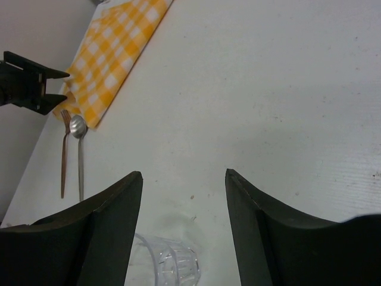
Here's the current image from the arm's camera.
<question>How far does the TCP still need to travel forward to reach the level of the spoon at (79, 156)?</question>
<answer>approximately 8.4 in</answer>
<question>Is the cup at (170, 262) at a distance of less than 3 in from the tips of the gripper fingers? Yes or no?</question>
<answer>no</answer>
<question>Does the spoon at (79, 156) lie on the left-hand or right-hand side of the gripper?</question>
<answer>left</answer>
